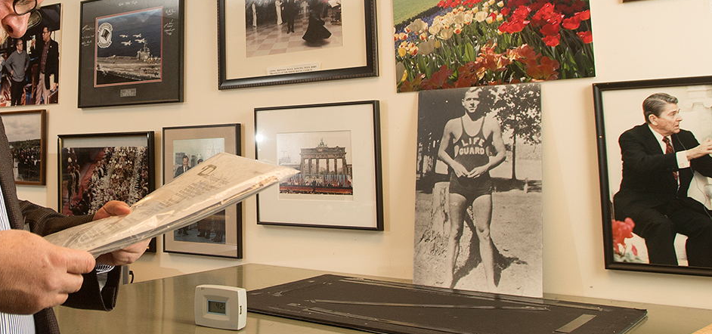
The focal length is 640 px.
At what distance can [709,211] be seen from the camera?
164 centimetres

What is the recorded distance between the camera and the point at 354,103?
2.00m

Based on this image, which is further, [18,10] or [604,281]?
[604,281]

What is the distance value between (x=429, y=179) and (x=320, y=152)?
1.24 feet

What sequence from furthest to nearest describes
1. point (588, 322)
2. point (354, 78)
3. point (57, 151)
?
point (57, 151) > point (354, 78) > point (588, 322)

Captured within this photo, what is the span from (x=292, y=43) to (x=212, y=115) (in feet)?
1.31

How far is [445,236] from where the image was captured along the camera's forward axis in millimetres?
1791

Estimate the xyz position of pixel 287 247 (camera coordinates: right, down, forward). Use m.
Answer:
(-0.24, 0.27, 2.13)

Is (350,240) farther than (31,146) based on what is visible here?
No

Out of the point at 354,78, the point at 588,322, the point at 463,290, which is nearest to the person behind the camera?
the point at 588,322

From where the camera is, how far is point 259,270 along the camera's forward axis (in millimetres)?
2052

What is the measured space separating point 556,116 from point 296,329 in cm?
92

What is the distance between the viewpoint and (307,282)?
180 centimetres

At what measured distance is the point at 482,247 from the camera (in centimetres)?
174

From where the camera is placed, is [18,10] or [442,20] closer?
[18,10]

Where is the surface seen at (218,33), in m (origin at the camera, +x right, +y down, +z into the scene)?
(-0.49, -0.47, 2.22)

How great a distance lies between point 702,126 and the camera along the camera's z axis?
1.66 m

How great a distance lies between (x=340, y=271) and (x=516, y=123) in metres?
0.67

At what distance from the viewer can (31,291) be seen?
0.72 m

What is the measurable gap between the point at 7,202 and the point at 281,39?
123 cm

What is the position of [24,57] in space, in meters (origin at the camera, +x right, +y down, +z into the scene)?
(-1.50, -0.51, 2.68)

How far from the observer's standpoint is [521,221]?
1.73 meters

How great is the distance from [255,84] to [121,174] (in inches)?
27.1
